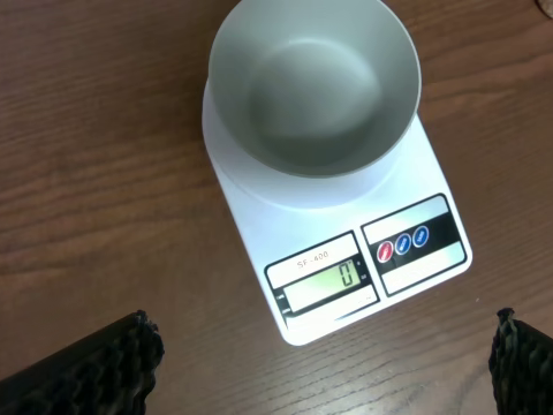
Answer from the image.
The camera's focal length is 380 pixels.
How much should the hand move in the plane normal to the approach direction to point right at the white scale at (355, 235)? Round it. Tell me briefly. Shift 2 cm right and 6 cm down.
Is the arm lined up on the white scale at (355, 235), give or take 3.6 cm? no
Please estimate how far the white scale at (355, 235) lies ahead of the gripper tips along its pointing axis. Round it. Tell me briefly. Looks like 16 cm.
